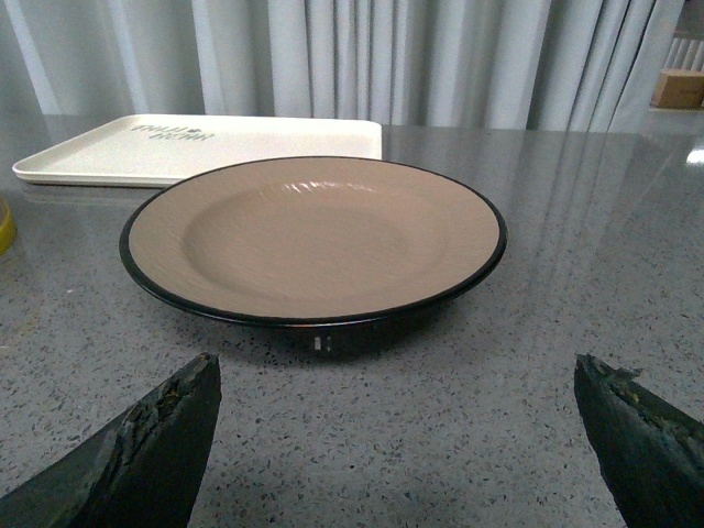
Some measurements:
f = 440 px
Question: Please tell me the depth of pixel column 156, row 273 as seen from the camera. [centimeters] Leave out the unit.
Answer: 21.3

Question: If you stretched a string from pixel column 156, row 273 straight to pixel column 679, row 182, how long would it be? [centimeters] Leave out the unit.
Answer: 54.3

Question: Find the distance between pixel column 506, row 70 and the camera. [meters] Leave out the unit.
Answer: 0.654

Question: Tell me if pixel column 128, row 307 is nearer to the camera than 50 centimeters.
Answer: yes

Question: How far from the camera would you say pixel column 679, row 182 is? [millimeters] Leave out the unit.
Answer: 484

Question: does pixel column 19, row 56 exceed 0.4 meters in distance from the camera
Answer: yes

